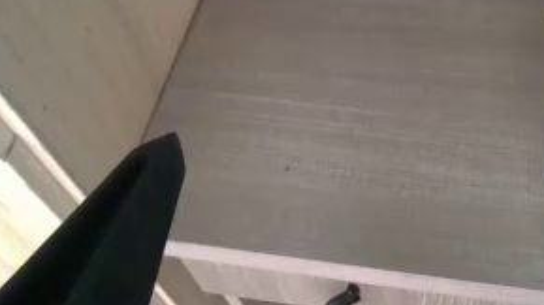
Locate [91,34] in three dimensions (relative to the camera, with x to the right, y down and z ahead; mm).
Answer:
(-110, -71, 408)

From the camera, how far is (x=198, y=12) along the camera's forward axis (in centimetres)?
55.2

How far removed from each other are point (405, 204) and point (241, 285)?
0.157 metres

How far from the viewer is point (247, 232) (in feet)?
1.406

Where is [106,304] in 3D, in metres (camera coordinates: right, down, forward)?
(-0.025, 0.023, 0.100)

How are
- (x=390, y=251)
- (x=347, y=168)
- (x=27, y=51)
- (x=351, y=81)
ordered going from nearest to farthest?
(x=27, y=51), (x=390, y=251), (x=347, y=168), (x=351, y=81)

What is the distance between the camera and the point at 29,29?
0.352 meters

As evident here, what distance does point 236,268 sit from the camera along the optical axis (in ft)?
1.541

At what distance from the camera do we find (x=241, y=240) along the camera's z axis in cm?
42.6

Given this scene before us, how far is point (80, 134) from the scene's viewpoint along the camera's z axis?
40.8 cm

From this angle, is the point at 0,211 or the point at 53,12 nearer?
the point at 53,12

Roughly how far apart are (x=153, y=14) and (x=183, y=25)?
0.169 ft

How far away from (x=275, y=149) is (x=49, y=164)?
151mm

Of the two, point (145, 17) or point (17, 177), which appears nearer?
point (17, 177)

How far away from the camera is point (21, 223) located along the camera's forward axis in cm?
42.7

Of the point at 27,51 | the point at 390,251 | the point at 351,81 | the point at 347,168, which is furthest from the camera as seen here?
the point at 351,81

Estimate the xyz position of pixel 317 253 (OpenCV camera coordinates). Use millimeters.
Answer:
(30, 67, 411)

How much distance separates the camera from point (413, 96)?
47.0 centimetres

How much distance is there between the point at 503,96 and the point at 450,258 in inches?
5.56

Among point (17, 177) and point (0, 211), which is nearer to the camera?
point (17, 177)

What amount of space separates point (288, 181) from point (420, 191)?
9.2 centimetres

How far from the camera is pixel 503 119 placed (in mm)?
447

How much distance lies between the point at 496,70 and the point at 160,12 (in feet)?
0.850
